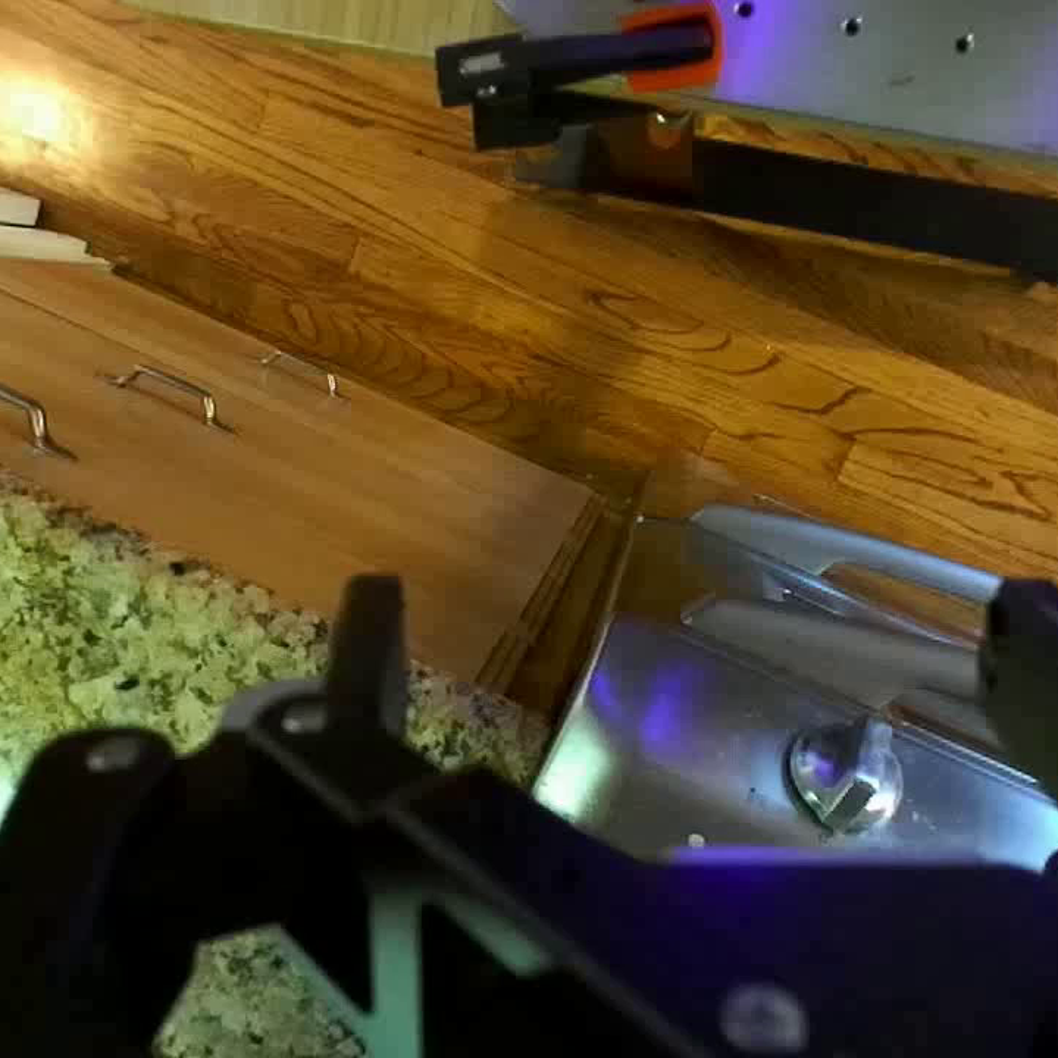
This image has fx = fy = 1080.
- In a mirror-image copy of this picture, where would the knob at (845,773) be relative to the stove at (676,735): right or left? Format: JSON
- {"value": "left"}
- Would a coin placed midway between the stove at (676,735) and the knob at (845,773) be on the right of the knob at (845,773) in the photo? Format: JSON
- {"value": "no"}
